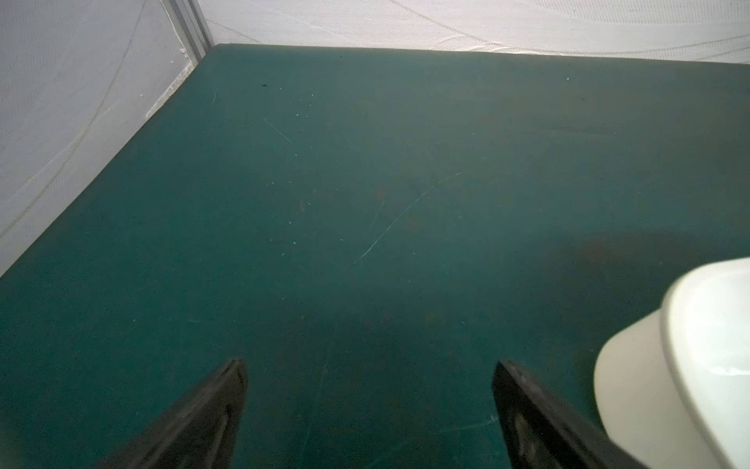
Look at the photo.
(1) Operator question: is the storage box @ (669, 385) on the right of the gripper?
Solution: yes
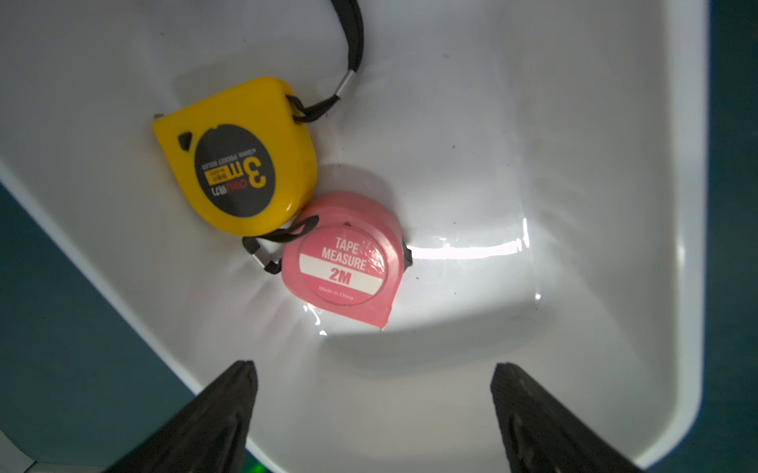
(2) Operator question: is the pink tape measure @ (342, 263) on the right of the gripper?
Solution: no
